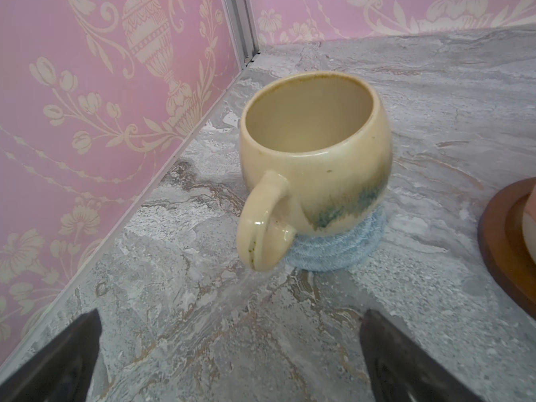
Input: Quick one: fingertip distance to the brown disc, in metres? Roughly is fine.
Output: 0.18 m
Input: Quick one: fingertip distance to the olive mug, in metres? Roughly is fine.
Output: 0.09 m
